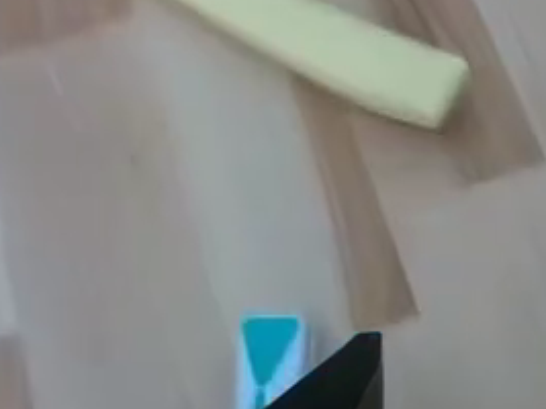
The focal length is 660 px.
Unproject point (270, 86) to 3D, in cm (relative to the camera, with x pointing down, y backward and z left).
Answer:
(-2.9, -17.3, 0.0)

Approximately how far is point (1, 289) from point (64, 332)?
1.9 centimetres

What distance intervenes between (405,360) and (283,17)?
9.0 cm

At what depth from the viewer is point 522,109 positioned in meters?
0.159

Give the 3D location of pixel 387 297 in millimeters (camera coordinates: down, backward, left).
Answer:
(21, -148, -26)

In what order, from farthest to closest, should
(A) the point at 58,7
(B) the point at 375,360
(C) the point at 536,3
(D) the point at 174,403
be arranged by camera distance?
(A) the point at 58,7 → (C) the point at 536,3 → (D) the point at 174,403 → (B) the point at 375,360

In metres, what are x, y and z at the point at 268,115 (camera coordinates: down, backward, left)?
(-0.022, -0.170, 0.000)

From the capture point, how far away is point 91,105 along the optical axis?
0.586 ft

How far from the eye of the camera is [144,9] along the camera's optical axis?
187mm

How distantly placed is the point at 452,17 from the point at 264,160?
0.063 meters

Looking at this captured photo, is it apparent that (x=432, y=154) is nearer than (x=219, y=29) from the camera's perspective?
Yes

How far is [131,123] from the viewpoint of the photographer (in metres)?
0.175

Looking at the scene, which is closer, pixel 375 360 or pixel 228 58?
pixel 375 360

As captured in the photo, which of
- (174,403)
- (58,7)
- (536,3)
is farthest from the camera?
(58,7)

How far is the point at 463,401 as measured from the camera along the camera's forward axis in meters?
0.137

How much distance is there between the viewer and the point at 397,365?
0.142 metres

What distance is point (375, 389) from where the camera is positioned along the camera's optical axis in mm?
86

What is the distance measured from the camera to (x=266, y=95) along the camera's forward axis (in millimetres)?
172

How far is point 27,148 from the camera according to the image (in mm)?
177

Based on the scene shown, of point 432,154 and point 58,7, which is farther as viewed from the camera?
point 58,7

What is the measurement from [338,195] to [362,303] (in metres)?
0.027

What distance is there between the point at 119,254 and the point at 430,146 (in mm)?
78
